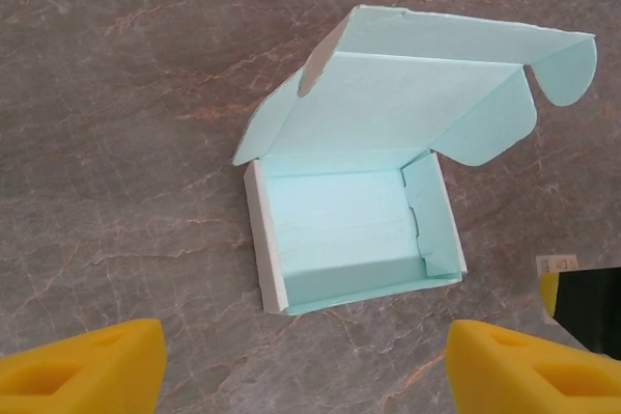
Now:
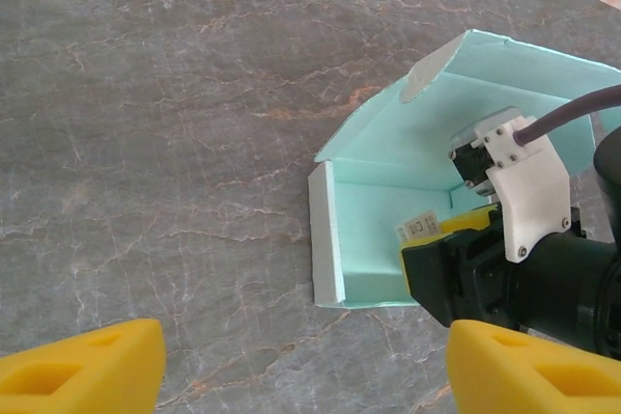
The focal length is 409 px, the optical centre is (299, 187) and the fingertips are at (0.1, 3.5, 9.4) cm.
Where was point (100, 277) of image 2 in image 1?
[18, 321]
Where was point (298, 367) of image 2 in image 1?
[253, 380]
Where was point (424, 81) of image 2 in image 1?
[317, 70]
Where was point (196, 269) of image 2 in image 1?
[128, 294]
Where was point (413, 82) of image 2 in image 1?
[309, 72]
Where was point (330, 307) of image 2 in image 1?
[278, 314]
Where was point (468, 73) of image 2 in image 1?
[376, 50]
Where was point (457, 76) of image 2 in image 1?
[365, 55]
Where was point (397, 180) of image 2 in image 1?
[340, 166]
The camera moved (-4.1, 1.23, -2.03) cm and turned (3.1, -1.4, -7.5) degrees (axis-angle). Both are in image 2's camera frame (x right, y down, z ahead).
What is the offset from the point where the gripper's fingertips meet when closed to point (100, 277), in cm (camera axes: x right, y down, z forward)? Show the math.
Match in image 1: (18, 321)
Lens distortion: small
With the camera's turn undone = (18, 321) rotated by (-3.1, 1.4, 7.5) degrees = (12, 306)
Disparity in x = 12 − 100 = -88 px
Pixels from centre = 12 − 299 = -287 px
Depth = (focal length × move right − pixels from centre × move ahead) / disparity = (409 × (-4.1) − (-287) × (-2.03)) / (-88) = (-1676.9 − 582.61) / (-88) = -2259.51 / (-88) = 25.7 cm
Right of the camera ≈ -12.7 cm
Down from the camera ≈ 5.7 cm
From the fingertips = (right, down, depth) − fingertips = (-12.7, 5.7, 25.7) − (0.1, 3.5, 9.4) = (-12.8, 2.2, 16.3) cm
Between the fingers? no
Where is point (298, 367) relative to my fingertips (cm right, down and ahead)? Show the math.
Match in image 1: (253, 380)
Lens distortion: small
With the camera's turn undone = (253, 380) rotated by (-3.1, 1.4, 7.5) degrees = (235, 400)
Disparity in x = 235 − 298 = -63 px
Pixels from centre = 235 − 299 = -64 px
Depth = (focal length × move right − pixels from centre × move ahead) / disparity = (409 × (-4.1) − (-64) × (-2.03)) / (-63) = (-1676.9 − 129.92) / (-63) = -1806.82 / (-63) = 28.7 cm
Right of the camera = (x − centre x) × depth / focal length = (298 − 299) × 28.7 / 409 = -0.1 cm
Down from the camera = (y − centre y) × depth / focal length = (367 − 187) × 28.7 / 409 = 12.6 cm
From the fingertips = (right, down, depth) − fingertips = (-0.1, 12.6, 28.7) − (0.1, 3.5, 9.4) = (-0.2, 9.1, 19.3) cm
Between the fingers? no
